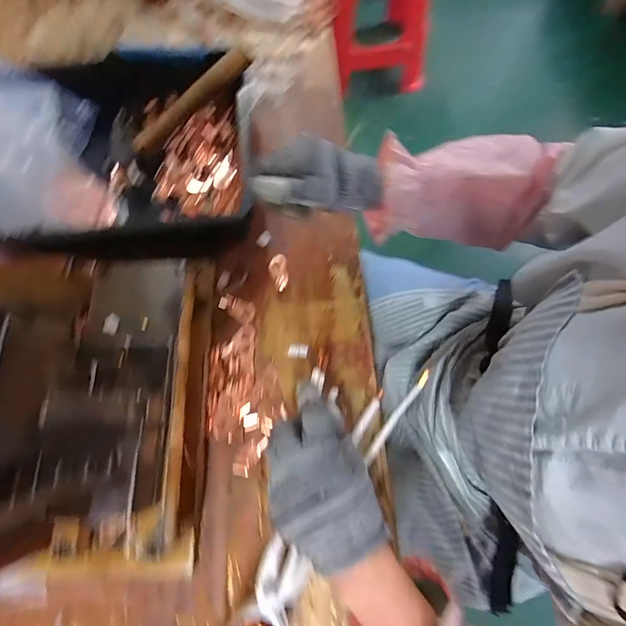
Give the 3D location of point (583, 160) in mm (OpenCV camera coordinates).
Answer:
(232, -130, 303)

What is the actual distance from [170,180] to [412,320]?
40.5 centimetres

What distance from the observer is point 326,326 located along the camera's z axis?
0.395 meters

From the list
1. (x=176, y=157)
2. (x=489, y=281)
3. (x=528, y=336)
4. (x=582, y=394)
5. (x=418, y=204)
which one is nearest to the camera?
(x=582, y=394)

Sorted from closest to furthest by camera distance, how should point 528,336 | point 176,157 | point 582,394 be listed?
point 582,394, point 528,336, point 176,157

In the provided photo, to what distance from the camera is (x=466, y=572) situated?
1.317ft

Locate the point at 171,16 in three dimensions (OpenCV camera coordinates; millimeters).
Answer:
(-207, -433, 516)

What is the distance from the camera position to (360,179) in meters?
0.309

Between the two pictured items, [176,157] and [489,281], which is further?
[489,281]

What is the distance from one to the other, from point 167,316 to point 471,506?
39.7 centimetres

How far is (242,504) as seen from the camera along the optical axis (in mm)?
353

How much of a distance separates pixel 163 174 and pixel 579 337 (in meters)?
0.470

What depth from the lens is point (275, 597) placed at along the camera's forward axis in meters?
0.273

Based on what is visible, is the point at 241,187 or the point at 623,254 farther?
the point at 241,187

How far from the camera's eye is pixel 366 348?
39.1 centimetres

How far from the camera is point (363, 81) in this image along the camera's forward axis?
47.10 inches

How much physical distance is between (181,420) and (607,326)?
32.6 cm

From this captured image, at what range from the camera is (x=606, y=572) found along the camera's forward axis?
19.5cm

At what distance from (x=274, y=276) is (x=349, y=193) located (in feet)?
0.474

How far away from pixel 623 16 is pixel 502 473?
1.531 metres

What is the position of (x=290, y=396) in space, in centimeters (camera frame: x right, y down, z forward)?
(-2.4, 8.8, 37.4)

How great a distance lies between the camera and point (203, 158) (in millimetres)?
441

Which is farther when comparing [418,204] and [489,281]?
[489,281]
